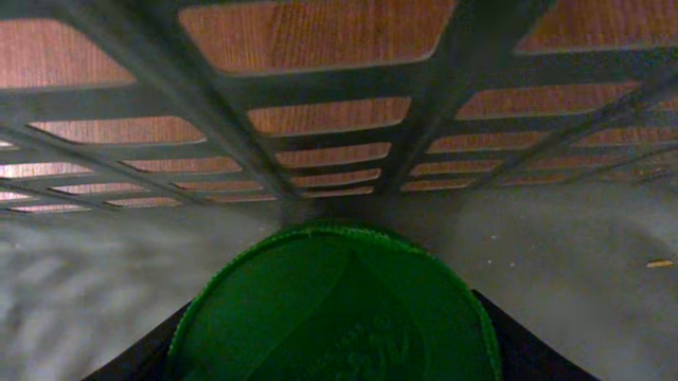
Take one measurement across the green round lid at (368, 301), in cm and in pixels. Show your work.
True size ≈ 5.9 cm
Endpoints: (192, 301), (479, 301)
Size in pixels = 479 − 192 = 287 px
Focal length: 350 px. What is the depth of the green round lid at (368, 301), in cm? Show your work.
Distance from the camera = focal length × true size ÷ size in pixels = 350 × 5.9 ÷ 287 = 7.2 cm
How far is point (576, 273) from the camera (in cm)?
14.9
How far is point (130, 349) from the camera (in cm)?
6.7
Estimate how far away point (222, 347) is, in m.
0.068
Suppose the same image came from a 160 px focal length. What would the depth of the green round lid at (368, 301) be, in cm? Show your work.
Distance from the camera = focal length × true size ÷ size in pixels = 160 × 5.9 ÷ 287 = 3.3 cm
